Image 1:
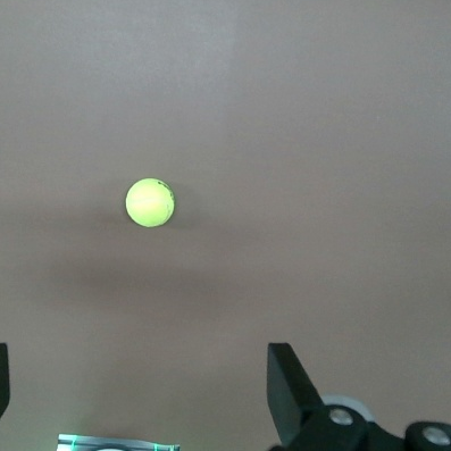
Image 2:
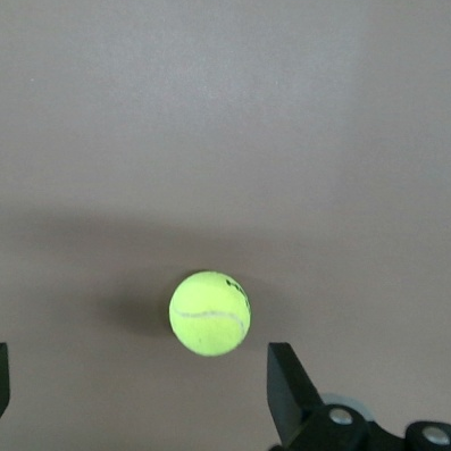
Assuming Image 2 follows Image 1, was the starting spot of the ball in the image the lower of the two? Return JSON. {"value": "no"}
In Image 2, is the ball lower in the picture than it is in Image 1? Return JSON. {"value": "yes"}
